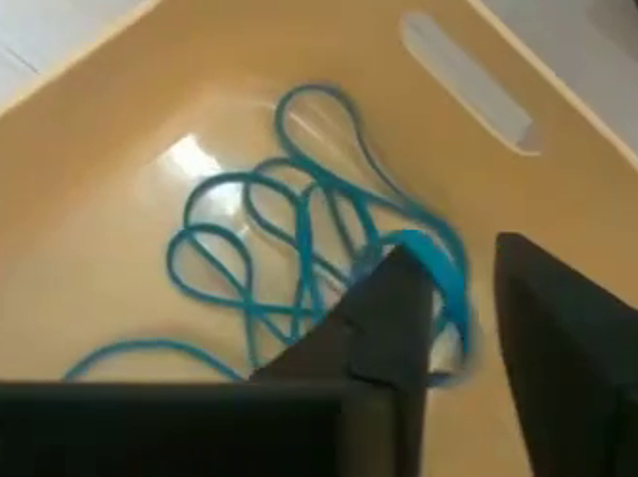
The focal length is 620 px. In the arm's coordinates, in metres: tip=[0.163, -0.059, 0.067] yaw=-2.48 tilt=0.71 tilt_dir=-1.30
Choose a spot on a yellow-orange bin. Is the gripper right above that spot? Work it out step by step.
Yellow-orange bin: at (77, 202)
Where the gripper would land: (348, 290)
Error right in the picture ~ -0.079 m
Error up in the picture ~ 0.022 m
Picture right, in the arm's axes = (cos(yaw), sin(yaw)) = (cos(-2.48), sin(-2.48)) = (-0.789, -0.614)
Picture up, in the arm's axes = (-sin(yaw), cos(yaw)) = (0.614, -0.789)
Move = error right * picture right + error up * picture up = -0.079 * (-0.789, -0.614) + 0.022 * (0.614, -0.789) = (0.076, 0.031) m
Goal = tip + move = (0.163, -0.059) + (0.076, 0.031) = (0.239, -0.028) m
Length of the move = sqrt(0.076**2 + 0.031**2) = 0.082 m
Lined up (within 0.02 m)? 0.082 >= 0.02, so no
